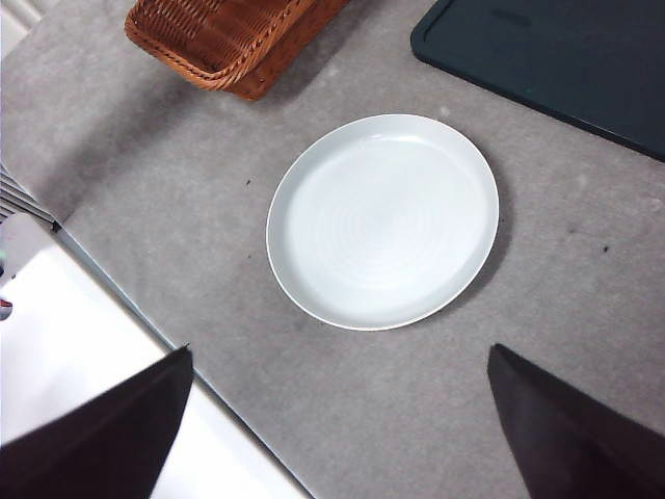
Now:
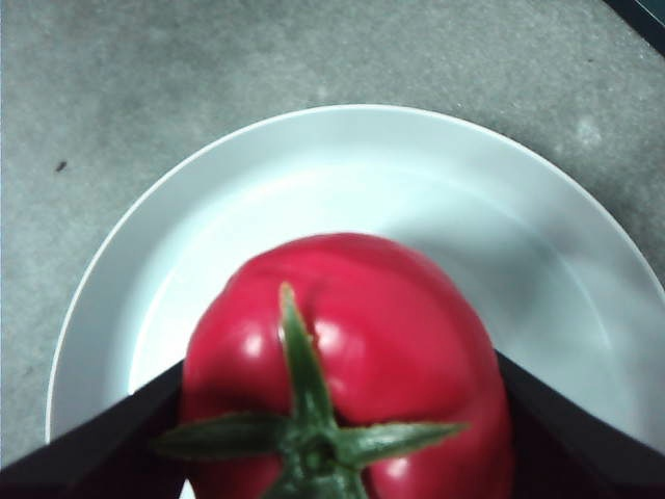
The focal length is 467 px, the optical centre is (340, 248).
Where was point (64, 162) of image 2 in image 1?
[249, 180]
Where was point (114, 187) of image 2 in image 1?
[271, 182]
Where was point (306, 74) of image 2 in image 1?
[338, 123]
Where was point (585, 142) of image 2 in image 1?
[445, 115]
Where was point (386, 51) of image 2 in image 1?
[367, 107]
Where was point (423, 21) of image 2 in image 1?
[378, 94]
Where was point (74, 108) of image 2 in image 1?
[249, 160]
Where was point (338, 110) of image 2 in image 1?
[352, 124]
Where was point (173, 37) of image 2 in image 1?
[284, 126]
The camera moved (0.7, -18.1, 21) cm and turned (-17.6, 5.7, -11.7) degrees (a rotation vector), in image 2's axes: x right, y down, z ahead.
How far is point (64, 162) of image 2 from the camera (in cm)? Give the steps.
Same point in image 1: (249, 180)
Lens distortion: small
Without the rotation = (249, 180) rotated by (17.6, -5.7, 11.7) degrees = (221, -7)
Disparity in y = -7 - 162 = -169 px
Pixels from centre = -7 - 248 = -255 px
Depth = (focal length × move down - pixels from centre × move ahead) / disparity = (467 × (-18.1) - (-255) × 21) / (-169) = (-8452.7 - (-5355)) / (-169) = -3097.7 / (-169) = 18.3 cm
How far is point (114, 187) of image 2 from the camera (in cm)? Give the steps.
Same point in image 1: (271, 182)
Lens distortion: small
Without the rotation = (271, 182) rotated by (17.6, -5.7, 11.7) degrees = (246, 2)
Disparity in y = 2 - 187 = -185 px
Pixels from centre = 2 - 248 = -246 px
Depth = (focal length × move down - pixels from centre × move ahead) / disparity = (467 × (-18.1) - (-246) × 21) / (-185) = (-8452.7 - (-5166)) / (-185) = -3286.7 / (-185) = 17.8 cm
